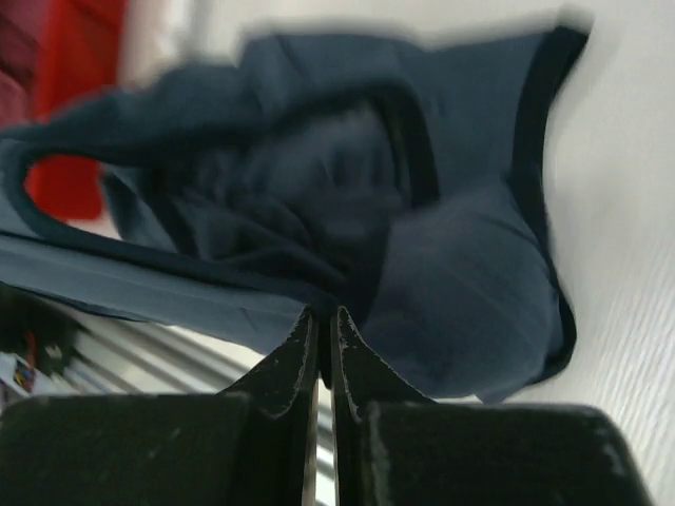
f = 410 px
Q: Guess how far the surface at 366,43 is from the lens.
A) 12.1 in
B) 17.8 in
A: A)
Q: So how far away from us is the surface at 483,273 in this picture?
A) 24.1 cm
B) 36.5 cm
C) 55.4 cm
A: A)
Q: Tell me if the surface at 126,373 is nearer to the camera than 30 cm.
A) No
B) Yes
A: A)
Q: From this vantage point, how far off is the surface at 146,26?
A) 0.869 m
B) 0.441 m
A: B)
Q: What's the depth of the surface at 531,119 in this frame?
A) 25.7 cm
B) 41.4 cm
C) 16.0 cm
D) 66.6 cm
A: A)
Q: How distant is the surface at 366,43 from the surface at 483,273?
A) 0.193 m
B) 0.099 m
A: A)
